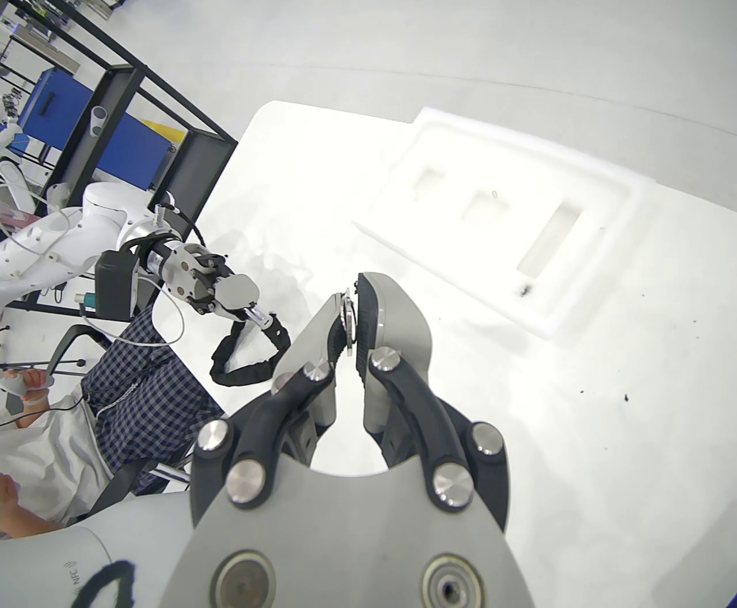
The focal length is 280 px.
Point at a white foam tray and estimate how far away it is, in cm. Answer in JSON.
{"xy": [515, 218], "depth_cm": 32.4}
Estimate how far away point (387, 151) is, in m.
0.455
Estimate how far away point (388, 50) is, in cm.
126.9
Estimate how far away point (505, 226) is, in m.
0.328
